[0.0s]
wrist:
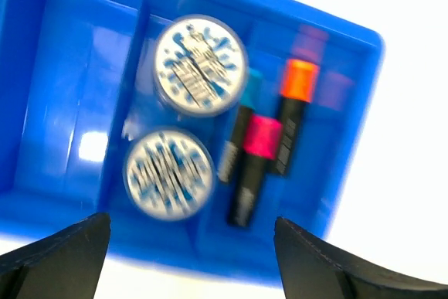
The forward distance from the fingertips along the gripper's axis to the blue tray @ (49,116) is 12.7 centimetres.
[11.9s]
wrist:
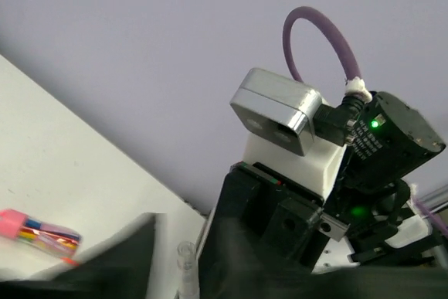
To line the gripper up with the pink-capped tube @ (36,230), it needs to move 26.2 centimetres to the left.
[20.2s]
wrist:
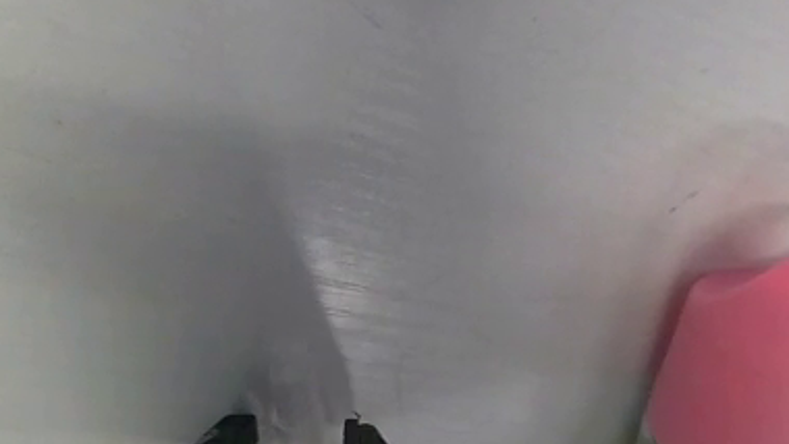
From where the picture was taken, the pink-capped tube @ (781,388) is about 13.1 centimetres away.
